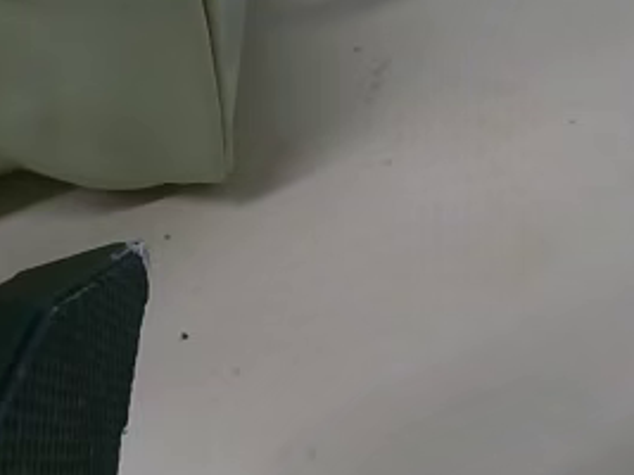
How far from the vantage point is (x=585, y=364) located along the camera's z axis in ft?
0.556

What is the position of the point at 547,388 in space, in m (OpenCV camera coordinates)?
(0.041, 0.027, 0.167)

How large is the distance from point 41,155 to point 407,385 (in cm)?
9.1

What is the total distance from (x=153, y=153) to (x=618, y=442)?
110 millimetres

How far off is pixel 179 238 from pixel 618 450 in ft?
0.320

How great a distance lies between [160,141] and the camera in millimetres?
200

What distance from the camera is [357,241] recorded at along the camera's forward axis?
7.72 inches

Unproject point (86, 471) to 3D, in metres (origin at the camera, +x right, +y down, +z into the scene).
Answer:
(-0.020, 0.020, 0.083)

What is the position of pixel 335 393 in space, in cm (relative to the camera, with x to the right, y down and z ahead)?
(0.4, 2.8, 17.3)

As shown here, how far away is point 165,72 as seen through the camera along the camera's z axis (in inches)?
7.36

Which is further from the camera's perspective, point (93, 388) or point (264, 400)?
point (264, 400)

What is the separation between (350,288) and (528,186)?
4.6 centimetres

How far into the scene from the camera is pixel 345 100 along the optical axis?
223mm

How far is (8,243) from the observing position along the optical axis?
0.205 meters

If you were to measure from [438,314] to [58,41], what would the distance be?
0.089 meters

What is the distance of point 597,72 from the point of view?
22.2cm

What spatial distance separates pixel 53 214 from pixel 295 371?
0.226ft

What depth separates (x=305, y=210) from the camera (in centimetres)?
20.2

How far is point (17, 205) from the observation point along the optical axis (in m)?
0.212

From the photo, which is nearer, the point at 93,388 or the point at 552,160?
the point at 93,388
